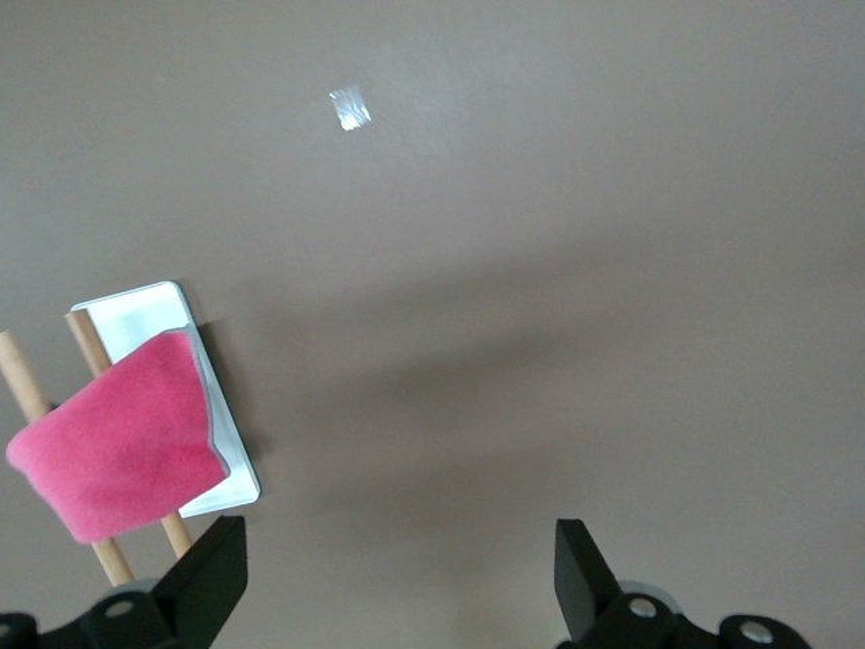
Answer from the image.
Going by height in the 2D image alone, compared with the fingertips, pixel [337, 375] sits higher.
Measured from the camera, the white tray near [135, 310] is 0.496 m away.
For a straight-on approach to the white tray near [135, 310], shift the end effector 0.277 m left and 0.052 m up.
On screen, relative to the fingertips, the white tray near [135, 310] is higher.
